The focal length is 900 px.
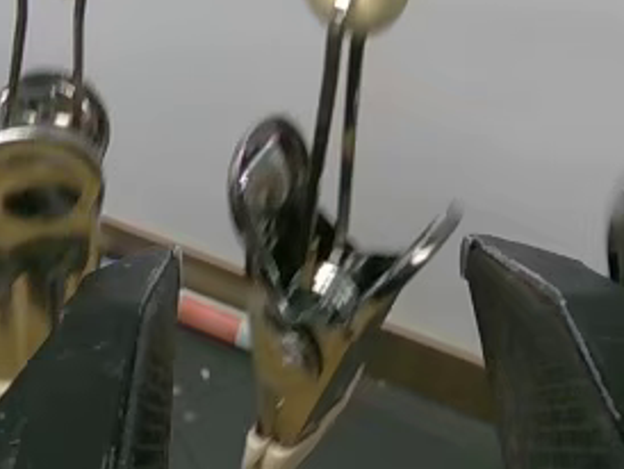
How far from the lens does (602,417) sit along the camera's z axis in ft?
0.234

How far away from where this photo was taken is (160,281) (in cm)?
9.0

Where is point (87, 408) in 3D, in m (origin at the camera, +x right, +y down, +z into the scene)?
(-0.018, 0.014, 0.070)

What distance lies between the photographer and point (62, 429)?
0.068 meters

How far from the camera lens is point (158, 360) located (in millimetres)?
82

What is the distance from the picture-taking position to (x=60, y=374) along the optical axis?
73 millimetres

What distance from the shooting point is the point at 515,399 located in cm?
9.3

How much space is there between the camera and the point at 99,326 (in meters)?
0.079

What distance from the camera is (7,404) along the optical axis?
7.0 centimetres

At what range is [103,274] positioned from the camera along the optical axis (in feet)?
0.296

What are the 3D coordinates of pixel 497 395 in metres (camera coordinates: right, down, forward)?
(0.020, 0.018, 0.101)
